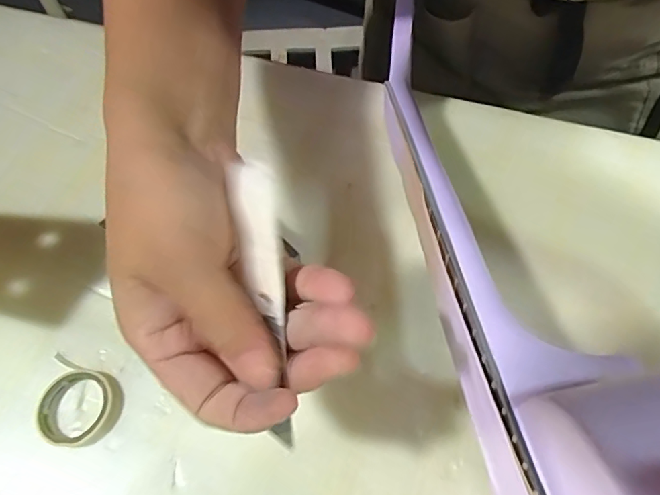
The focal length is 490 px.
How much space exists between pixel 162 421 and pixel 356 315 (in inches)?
6.16

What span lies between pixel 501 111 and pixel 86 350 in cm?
31.0

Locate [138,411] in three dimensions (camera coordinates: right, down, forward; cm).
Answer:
(-10.0, 8.6, 26.1)

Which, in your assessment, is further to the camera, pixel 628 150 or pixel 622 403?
pixel 628 150

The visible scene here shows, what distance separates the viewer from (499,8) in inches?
14.21

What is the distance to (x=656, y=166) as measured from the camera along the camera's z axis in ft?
1.03

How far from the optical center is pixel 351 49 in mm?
1277

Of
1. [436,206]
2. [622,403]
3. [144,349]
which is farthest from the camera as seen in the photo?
[436,206]

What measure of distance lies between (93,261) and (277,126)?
0.478 ft

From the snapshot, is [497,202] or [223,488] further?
[497,202]

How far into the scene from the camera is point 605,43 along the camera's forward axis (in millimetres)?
357

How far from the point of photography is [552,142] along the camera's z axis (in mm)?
330

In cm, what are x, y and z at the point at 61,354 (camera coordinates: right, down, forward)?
(-14.8, 5.9, 27.6)

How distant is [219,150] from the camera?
0.20m

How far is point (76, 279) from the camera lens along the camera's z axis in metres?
0.30

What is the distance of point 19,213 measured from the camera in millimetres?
326

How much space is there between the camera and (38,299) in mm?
295

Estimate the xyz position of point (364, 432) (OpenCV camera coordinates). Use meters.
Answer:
(0.018, 0.094, 0.251)

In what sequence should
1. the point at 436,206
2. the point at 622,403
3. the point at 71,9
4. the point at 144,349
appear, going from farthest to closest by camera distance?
the point at 71,9 → the point at 436,206 → the point at 144,349 → the point at 622,403

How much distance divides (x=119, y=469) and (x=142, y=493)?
0.02 m

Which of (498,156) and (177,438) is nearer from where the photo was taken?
(177,438)

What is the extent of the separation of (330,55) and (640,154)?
106.1 centimetres

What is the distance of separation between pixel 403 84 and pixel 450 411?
0.20m
